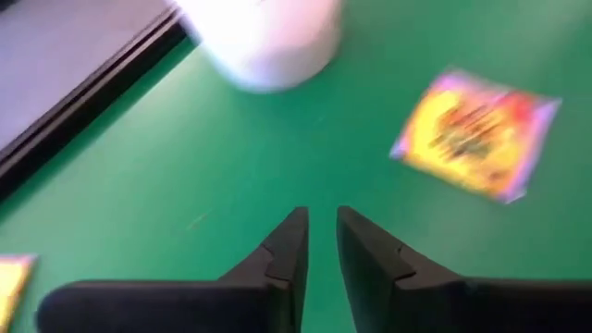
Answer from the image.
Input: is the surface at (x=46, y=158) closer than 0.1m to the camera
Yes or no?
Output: no
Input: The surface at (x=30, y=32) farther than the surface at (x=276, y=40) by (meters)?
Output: approximately 0.124m
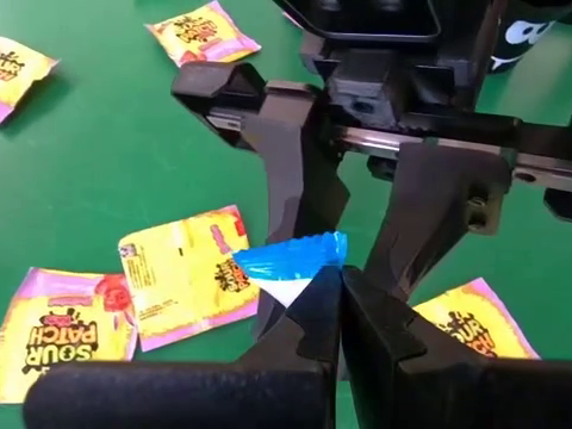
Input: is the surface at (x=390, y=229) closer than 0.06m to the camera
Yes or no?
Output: no
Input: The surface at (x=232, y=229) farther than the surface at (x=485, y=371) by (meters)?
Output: approximately 0.244m
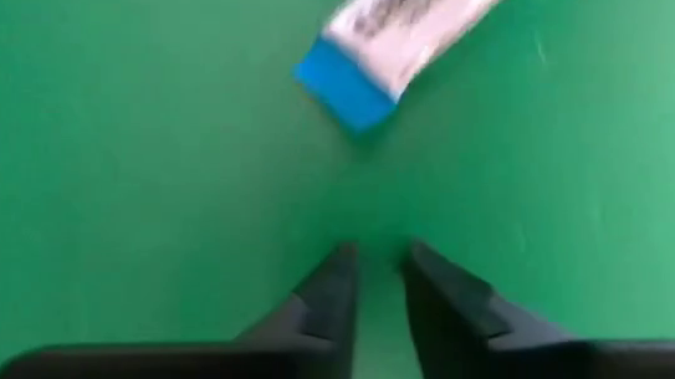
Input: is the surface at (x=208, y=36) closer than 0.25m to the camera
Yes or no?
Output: yes
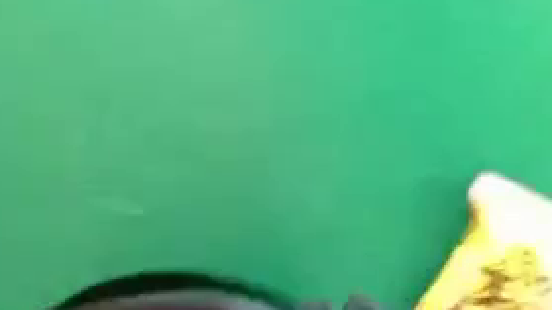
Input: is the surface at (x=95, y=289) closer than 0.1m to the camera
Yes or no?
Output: no
